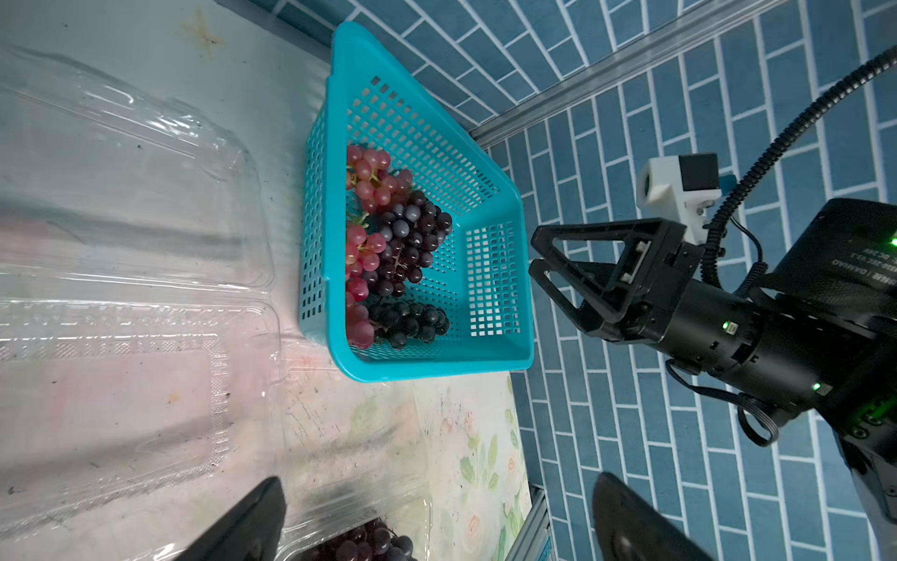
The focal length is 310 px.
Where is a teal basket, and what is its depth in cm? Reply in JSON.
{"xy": [378, 111], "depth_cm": 31.5}
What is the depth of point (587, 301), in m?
0.212
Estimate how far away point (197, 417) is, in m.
0.225
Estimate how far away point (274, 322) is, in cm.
27.4
